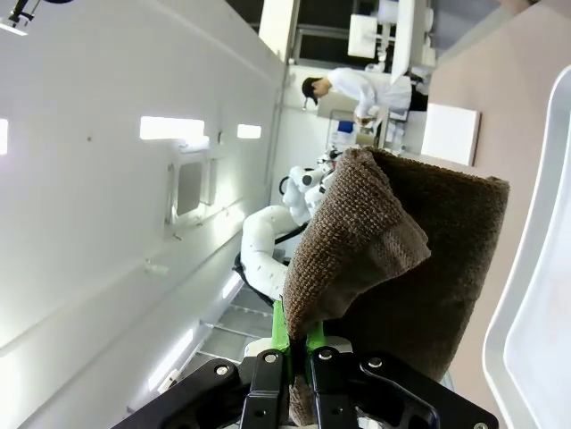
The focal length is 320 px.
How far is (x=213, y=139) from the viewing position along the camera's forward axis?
3365mm

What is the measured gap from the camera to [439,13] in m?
3.017

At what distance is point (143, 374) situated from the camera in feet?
8.677

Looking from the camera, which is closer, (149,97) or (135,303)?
(149,97)

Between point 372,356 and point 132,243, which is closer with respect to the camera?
point 372,356

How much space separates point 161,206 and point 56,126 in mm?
1323

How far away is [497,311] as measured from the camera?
318 mm

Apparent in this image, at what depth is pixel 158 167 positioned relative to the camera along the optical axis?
2533 mm

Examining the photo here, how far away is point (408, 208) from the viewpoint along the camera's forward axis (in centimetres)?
12.1

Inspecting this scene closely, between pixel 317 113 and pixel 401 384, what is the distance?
5.569m

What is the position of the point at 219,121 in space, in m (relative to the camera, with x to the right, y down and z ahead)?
(-0.721, -1.089, 3.421)

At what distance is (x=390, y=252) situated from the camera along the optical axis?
10.9cm

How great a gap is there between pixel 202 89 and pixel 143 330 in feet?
7.542

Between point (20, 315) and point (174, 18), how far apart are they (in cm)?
240.5

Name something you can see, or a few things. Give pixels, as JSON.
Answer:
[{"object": "white coat", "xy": [366, 89]}]

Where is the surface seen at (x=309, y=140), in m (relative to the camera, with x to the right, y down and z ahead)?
(0.395, -1.348, 5.406)

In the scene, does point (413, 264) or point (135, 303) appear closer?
point (413, 264)

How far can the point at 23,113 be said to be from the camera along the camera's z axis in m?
1.195
